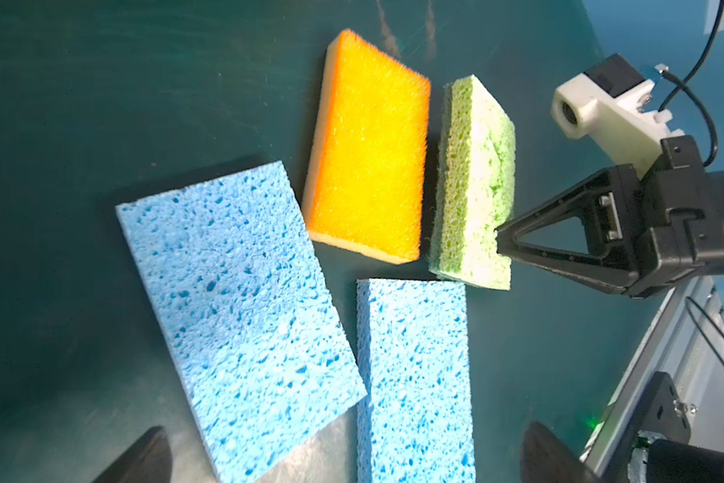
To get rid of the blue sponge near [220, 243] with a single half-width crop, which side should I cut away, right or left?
left
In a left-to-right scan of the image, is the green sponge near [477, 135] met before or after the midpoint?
after
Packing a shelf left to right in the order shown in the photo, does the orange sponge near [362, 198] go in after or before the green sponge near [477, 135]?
before
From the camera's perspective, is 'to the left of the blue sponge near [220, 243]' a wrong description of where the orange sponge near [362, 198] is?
yes
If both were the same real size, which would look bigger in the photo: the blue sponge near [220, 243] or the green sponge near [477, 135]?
the blue sponge
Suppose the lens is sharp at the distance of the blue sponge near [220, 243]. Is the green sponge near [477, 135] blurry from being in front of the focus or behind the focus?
behind the focus
